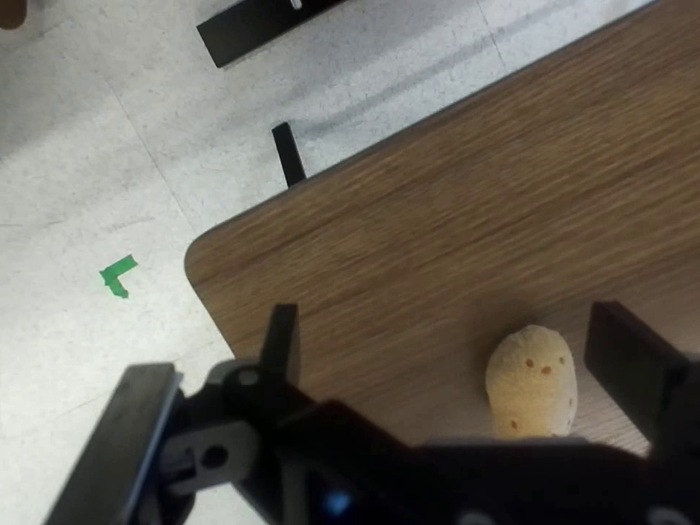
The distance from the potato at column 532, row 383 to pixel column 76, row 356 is 103.4 cm.
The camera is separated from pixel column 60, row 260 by 101.2 cm.
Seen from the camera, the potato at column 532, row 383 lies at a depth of 23.8 cm.
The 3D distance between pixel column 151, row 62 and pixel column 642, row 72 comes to 87.7 cm.
